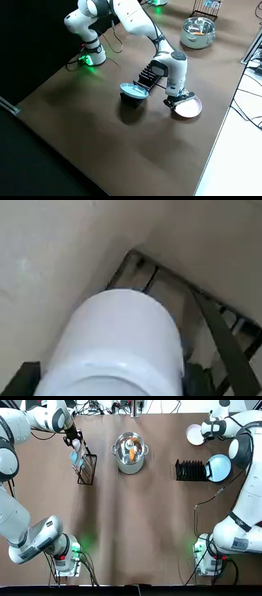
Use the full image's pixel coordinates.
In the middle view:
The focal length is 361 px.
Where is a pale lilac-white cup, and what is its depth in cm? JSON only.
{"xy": [112, 342], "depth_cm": 13.7}
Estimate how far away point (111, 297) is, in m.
0.179
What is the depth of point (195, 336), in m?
0.305
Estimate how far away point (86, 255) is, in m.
0.296
